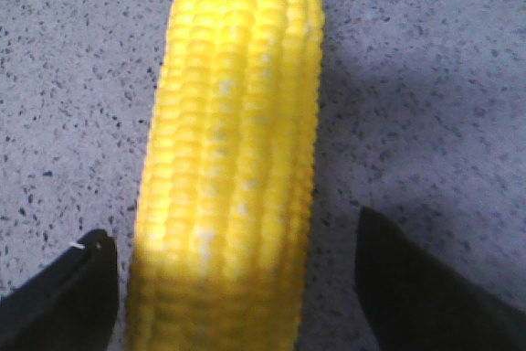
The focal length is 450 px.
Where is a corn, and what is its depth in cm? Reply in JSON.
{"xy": [222, 226], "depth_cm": 10.7}
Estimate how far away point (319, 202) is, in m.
0.156
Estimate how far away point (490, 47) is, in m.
0.173
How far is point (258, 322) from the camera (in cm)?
10.4
